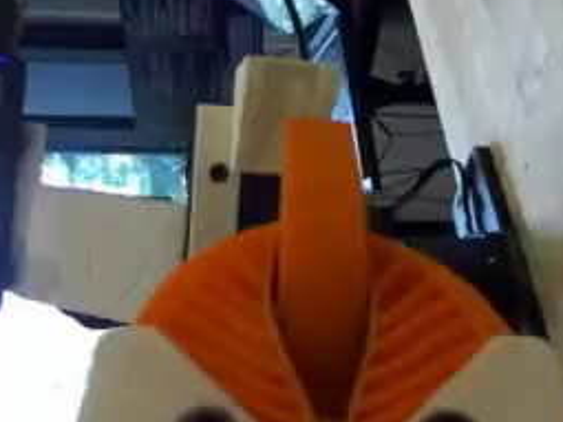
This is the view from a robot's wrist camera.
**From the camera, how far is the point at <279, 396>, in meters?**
around 0.122 m

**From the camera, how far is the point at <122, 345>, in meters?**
around 0.127 m

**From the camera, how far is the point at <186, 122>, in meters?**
around 2.666 m

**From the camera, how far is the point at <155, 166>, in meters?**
around 4.238 m

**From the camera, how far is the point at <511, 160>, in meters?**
around 0.527 m

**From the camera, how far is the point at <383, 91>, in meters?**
around 1.290 m

